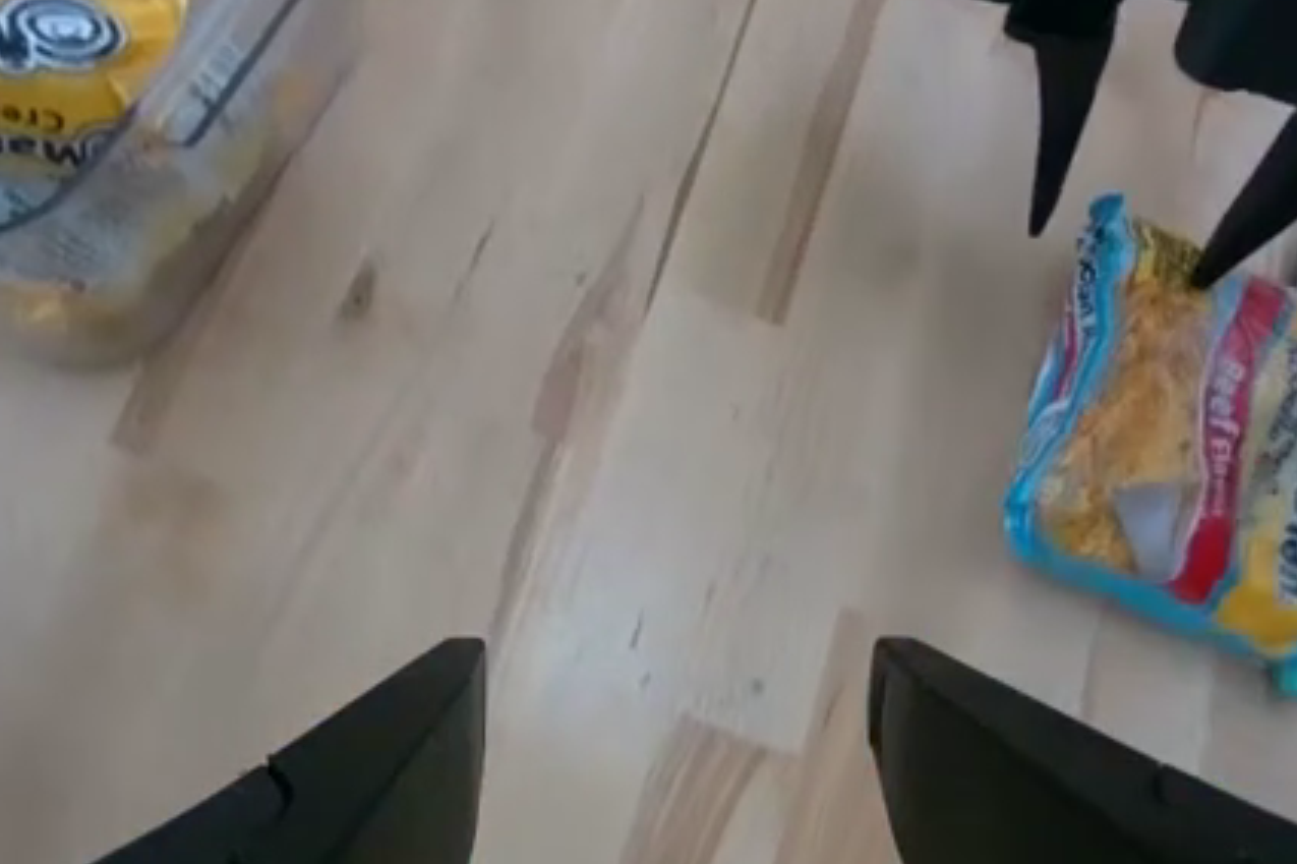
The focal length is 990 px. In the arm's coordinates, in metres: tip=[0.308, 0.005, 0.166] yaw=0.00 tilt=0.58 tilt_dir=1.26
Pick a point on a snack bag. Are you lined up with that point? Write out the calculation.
Snack bag: pixel (1176, 508)
Going straight down, the gripper lands at: (512, 697)
Gap right in the image ~ 0.194 m
Gap up in the image ~ 0.055 m
Image right, in the arm's axes = (cos(yaw), sin(yaw)) = (cos(0.00), sin(0.00)) = (1.000, 0.000)
Image up, in the arm's axes = (-sin(yaw), cos(yaw)) = (0.000, 1.000)
Move = gap right * image right + gap up * image up = 0.194 * (1.000, 0.000) + 0.055 * (0.000, 1.000) = (0.194, 0.055) m
New position = tip + move = (0.308, 0.005) + (0.194, 0.055) = (0.502, 0.060) m
Length of the move = sqrt(0.194**2 + 0.055**2) = 0.202 m
Lined up (within 0.02 m)? 0.202 >= 0.02, so no
